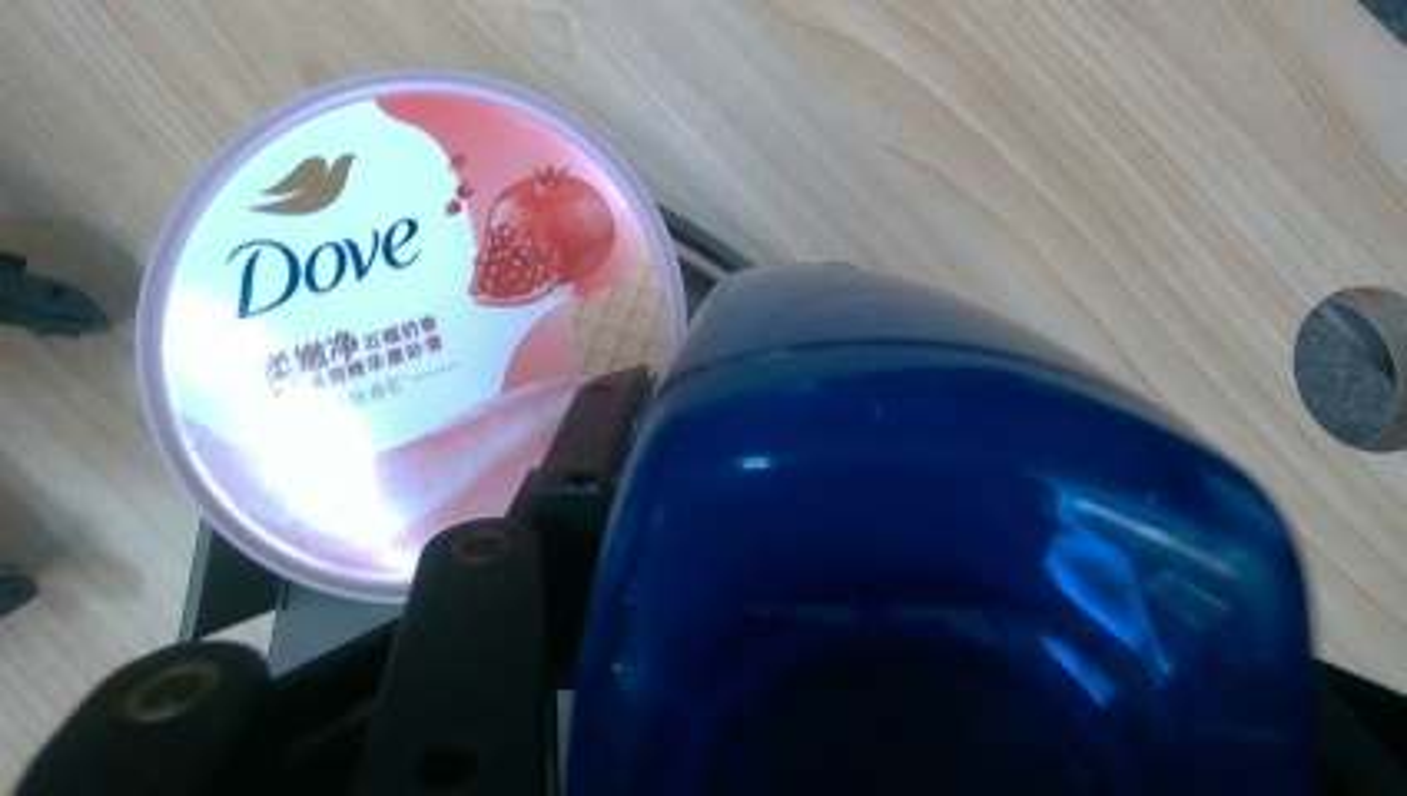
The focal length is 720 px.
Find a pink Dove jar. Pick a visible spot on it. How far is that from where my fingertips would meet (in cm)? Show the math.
Where the fingertips would meet: at (759, 439), depth: about 11.2 cm
Pink Dove jar: at (406, 313), depth: about 12.7 cm
Ahead = object depth - fingertip depth = 12.7 - 11.2 = 1.5 cm
Right of the fingertips: about -6.1 cm
Down from the fingertips: about -2.1 cm
Distance = sqrt(ahead^2 + right^2 + down^2) = sqrt(1.5^2 + (-6.1)^2 + (-2.1)^2) = 6.6 cm
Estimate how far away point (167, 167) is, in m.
0.200
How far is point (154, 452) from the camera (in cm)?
19.3
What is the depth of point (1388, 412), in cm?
21.5
